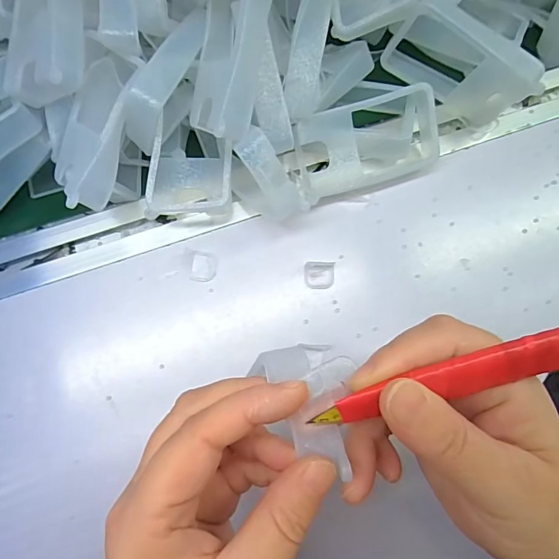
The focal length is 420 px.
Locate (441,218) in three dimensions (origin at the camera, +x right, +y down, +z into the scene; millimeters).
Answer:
(114, -43, 295)

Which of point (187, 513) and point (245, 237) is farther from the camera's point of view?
point (245, 237)

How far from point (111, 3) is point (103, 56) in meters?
0.03

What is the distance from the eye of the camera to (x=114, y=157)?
0.802 ft

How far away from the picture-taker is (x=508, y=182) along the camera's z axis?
30.3 centimetres

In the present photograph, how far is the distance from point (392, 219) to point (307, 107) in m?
0.10

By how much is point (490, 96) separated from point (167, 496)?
30.8 cm

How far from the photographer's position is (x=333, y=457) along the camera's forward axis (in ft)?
0.51

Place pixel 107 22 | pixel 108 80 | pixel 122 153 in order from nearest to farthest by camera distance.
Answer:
pixel 107 22 → pixel 108 80 → pixel 122 153

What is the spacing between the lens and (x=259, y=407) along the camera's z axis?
0.460ft

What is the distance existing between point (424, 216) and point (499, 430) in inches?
7.00

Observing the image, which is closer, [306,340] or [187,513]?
[187,513]

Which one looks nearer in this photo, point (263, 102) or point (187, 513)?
point (187, 513)

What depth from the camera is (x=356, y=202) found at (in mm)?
295

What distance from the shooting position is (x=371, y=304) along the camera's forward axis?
0.28m

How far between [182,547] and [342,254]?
19.9cm

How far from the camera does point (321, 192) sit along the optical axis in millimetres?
280

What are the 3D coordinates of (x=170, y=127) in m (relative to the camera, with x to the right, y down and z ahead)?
(-0.074, -0.104, 0.284)

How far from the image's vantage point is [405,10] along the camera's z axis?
0.26m

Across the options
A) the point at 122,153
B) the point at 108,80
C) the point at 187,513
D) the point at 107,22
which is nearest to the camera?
the point at 187,513

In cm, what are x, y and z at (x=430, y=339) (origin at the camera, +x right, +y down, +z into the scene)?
(5.4, 2.1, 14.9)

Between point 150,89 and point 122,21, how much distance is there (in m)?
0.04

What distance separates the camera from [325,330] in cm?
27.5
